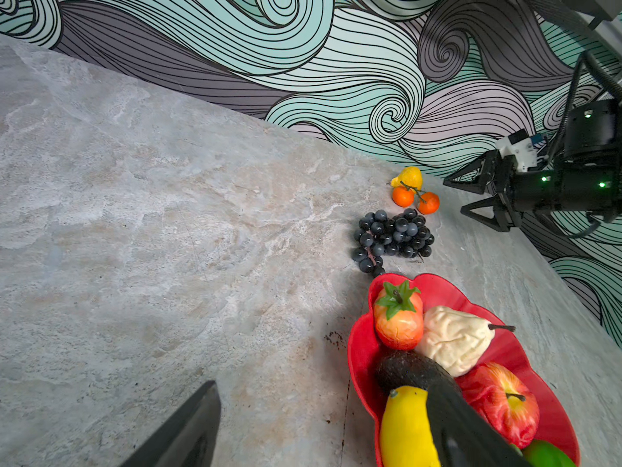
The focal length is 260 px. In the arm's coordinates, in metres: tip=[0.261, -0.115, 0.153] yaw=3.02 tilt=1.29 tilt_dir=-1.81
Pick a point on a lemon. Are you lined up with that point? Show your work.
Lemon: pixel (407, 448)
Going straight down, the gripper lands at: (242, 456)
Gap right in the picture ≈ 0.095 m
Gap up in the picture ≈ 0.000 m
Picture right, in the arm's axes = (cos(yaw), sin(yaw)) = (cos(3.02), sin(3.02)) = (-0.993, 0.121)
Picture up, in the arm's axes = (-sin(yaw), cos(yaw)) = (-0.121, -0.993)
Move = gap right × picture right + gap up × picture up = 0.095 × (-0.993, 0.121) + 0.000 × (-0.121, -0.993) = (-0.094, 0.011) m
Target = tip + move = (0.261, -0.115) + (-0.094, 0.011) = (0.167, -0.104) m
Length of the move = √((-0.094)² + 0.011²) = 0.095 m
Lined up (within 0.02 m)? 0.095 ≥ 0.02, so no
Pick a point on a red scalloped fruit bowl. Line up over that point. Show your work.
Red scalloped fruit bowl: pixel (506, 352)
Going straight down, the gripper lands at: (242, 456)
Gap right in the picture ≈ 0.290 m
Gap up in the picture ≈ 0.106 m
Picture right, in the arm's axes = (cos(yaw), sin(yaw)) = (cos(3.02), sin(3.02)) = (-0.993, 0.121)
Picture up, in the arm's axes = (-sin(yaw), cos(yaw)) = (-0.121, -0.993)
Move = gap right × picture right + gap up × picture up = 0.290 × (-0.993, 0.121) + 0.106 × (-0.121, -0.993) = (-0.301, -0.070) m
Target = tip + move = (0.261, -0.115) + (-0.301, -0.070) = (-0.040, -0.185) m
Length of the move = √((-0.301)² + (-0.070)²) = 0.309 m
Lined up already (within 0.02 m)? 0.309 ≥ 0.02, so no
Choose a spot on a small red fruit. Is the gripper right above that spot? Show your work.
Small red fruit: pixel (493, 390)
Going straight down, the gripper lands at: (242, 456)
Gap right in the picture ≈ 0.207 m
Gap up in the picture ≈ 0.048 m
Picture right, in the arm's axes = (cos(yaw), sin(yaw)) = (cos(3.02), sin(3.02)) = (-0.993, 0.121)
Picture up, in the arm's axes = (-sin(yaw), cos(yaw)) = (-0.121, -0.993)
Move = gap right × picture right + gap up × picture up = 0.207 × (-0.993, 0.121) + 0.048 × (-0.121, -0.993) = (-0.211, -0.023) m
Target = tip + move = (0.261, -0.115) + (-0.211, -0.023) = (0.050, -0.138) m
Length of the move = √((-0.211)² + (-0.023)²) = 0.212 m
Lined up (within 0.02 m)? 0.212 ≥ 0.02, so no
